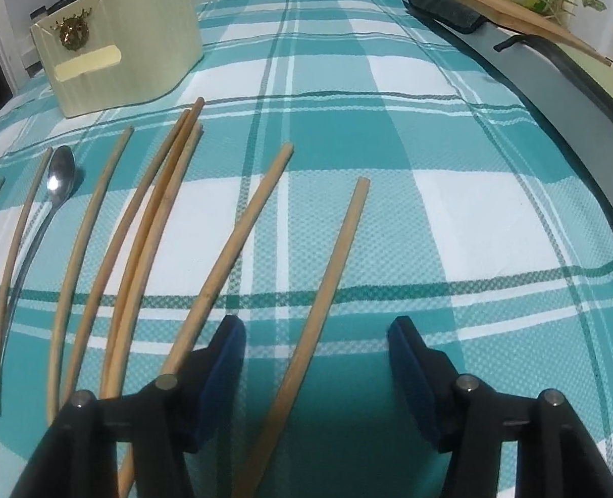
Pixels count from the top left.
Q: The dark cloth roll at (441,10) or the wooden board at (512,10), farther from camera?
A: the dark cloth roll
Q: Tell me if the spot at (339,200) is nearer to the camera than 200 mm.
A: yep
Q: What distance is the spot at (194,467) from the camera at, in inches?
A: about 3.5 in
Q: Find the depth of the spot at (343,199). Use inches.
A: about 6.3 in
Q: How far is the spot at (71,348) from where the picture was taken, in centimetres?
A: about 11.4 cm
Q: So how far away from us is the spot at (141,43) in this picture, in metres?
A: about 0.193 m
